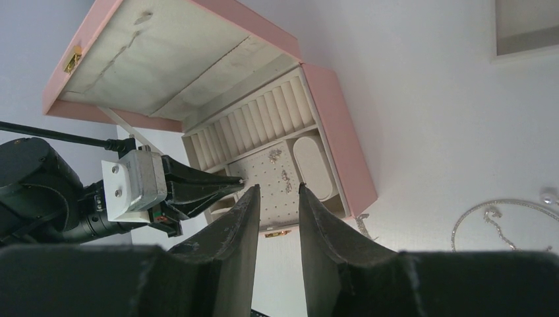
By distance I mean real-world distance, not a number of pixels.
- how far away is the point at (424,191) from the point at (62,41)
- They're about 80.9 centimeters apart.
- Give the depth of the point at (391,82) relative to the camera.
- About 32.5 centimeters from the camera.
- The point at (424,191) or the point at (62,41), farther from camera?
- Looks like the point at (62,41).
